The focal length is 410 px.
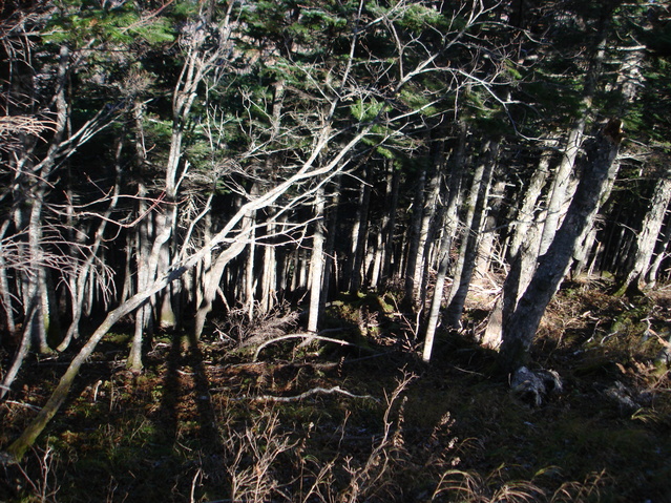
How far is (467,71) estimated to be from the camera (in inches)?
386

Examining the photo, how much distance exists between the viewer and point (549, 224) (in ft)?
32.9

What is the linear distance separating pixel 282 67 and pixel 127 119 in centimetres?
589

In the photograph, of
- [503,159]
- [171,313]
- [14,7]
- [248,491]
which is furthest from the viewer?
[171,313]

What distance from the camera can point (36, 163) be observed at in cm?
1013

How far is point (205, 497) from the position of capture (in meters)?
4.87

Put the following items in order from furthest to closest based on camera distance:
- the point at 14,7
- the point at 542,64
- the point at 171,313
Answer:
the point at 171,313 > the point at 542,64 > the point at 14,7

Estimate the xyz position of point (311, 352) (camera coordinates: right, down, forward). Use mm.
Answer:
(-639, 2666, 10898)

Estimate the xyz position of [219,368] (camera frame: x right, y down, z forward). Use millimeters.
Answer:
(-2761, 2786, 9852)

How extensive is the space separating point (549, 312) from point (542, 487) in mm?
10052

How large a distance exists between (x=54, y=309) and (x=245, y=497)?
9.78m

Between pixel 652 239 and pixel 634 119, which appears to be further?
pixel 652 239

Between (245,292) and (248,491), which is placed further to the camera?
(245,292)

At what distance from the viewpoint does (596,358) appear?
9680 millimetres

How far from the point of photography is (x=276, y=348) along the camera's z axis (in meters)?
11.2

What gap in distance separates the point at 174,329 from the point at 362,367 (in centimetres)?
844

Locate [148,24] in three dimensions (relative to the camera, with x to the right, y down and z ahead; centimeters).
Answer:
(-287, -348, 633)

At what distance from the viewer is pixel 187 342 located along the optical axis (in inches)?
475

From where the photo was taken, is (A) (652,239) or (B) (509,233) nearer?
(A) (652,239)

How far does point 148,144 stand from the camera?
1347 centimetres

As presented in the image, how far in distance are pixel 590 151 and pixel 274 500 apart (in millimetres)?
8970

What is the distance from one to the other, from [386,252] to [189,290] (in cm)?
1105

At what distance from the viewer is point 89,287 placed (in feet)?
60.4
